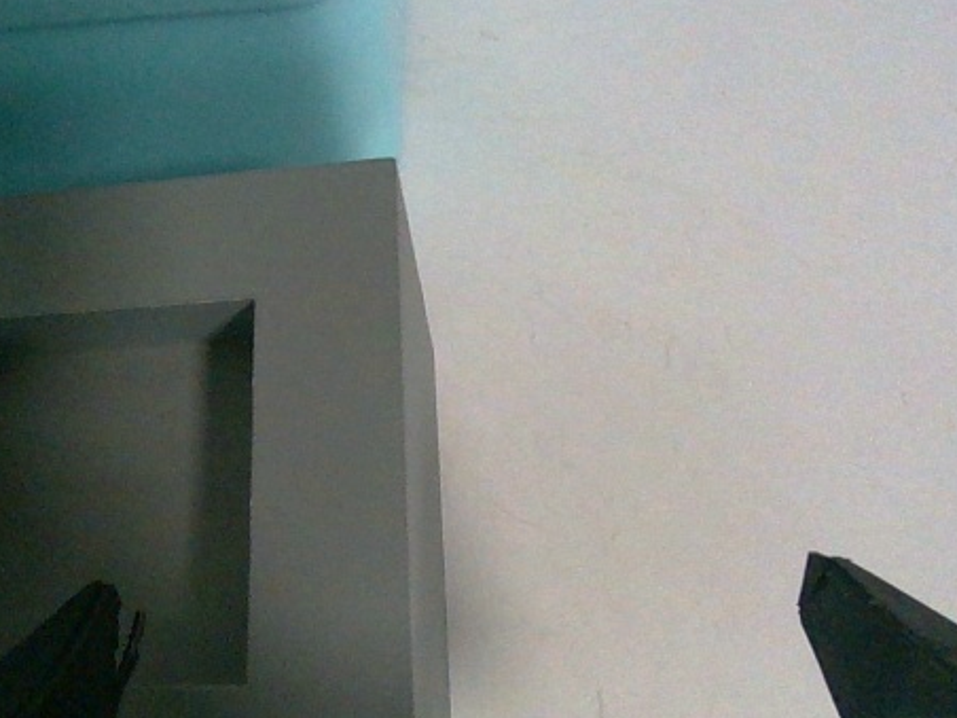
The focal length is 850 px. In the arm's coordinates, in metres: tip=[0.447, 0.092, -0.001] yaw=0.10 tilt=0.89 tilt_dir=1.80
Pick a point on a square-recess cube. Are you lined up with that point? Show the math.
Square-recess cube: at (318, 414)
Where the gripper would land if lowered vertically: (428, 592)
Offset right in the image ~ -0.015 m
Offset up in the image ~ 0.024 m
Image right, in the arm's axes = (cos(yaw), sin(yaw)) = (cos(0.10), sin(0.10)) = (0.995, 0.100)
Image up, in the arm's axes = (-sin(yaw), cos(yaw)) = (-0.100, 0.995)
Move = offset right * image right + offset up * image up = -0.015 * (0.995, 0.100) + 0.024 * (-0.100, 0.995) = (-0.017, 0.022) m
New position = tip + move = (0.447, 0.092) + (-0.017, 0.022) = (0.430, 0.114) m
Length of the move = sqrt((-0.017)**2 + 0.022**2) = 0.028 m
Lined up (within 0.02 m)? 0.028 >= 0.02, so no
